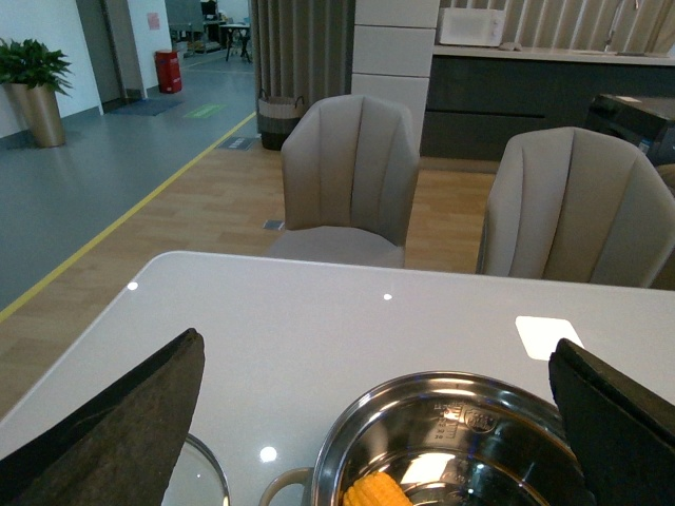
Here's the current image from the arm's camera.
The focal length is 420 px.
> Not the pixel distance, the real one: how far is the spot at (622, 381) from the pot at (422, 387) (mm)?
Roughly 298 millimetres in a straight line.
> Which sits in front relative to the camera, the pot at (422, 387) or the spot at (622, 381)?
The spot at (622, 381) is nearer the lens.
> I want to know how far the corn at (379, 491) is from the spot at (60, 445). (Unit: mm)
Best guess: 321 millimetres.
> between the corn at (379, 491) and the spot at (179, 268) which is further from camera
The spot at (179, 268) is the farther one.
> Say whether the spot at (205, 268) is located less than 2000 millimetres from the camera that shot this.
Yes.
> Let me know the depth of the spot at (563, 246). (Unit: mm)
I'd say 1173 millimetres.
